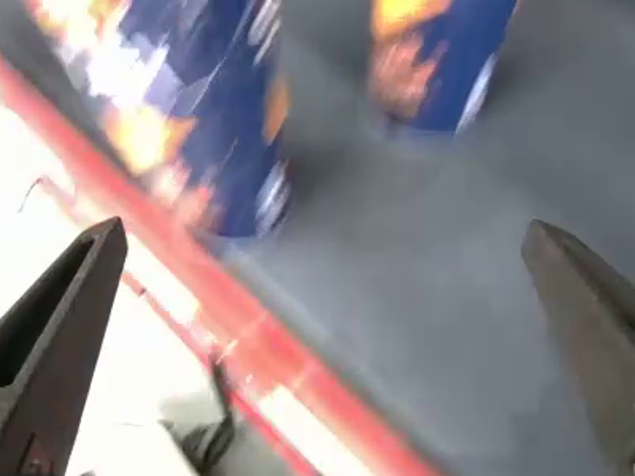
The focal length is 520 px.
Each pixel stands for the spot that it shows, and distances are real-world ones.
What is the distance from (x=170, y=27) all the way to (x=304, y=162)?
6.48 inches

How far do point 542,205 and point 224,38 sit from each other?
20.0 centimetres

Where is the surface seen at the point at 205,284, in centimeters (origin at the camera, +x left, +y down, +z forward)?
(6.0, 2.5, 27.1)

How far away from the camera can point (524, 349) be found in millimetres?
242

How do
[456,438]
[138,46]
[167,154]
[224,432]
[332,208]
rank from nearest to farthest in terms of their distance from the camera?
[138,46], [167,154], [456,438], [332,208], [224,432]

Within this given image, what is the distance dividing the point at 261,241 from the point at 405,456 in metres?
0.121

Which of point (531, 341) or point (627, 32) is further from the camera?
point (627, 32)

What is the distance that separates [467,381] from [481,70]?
0.145 meters

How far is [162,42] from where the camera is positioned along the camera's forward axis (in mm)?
135

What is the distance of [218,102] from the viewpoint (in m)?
0.160

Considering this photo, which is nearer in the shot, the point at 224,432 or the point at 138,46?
the point at 138,46

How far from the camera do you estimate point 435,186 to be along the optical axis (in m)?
0.284

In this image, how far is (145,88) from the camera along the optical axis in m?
0.150

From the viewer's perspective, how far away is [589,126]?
0.302 meters

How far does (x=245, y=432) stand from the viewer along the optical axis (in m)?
1.066

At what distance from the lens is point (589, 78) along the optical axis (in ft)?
1.044

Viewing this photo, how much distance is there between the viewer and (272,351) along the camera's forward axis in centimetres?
25.2

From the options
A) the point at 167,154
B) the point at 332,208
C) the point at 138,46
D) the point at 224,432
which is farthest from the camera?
the point at 224,432

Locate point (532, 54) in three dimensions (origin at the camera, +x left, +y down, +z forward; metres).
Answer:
(-0.127, -0.109, 0.326)

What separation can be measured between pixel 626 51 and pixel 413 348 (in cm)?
23.0

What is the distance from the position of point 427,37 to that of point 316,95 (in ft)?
0.322

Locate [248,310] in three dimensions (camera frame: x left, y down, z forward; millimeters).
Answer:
(35, 36, 257)

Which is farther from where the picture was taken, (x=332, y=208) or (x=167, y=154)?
(x=332, y=208)
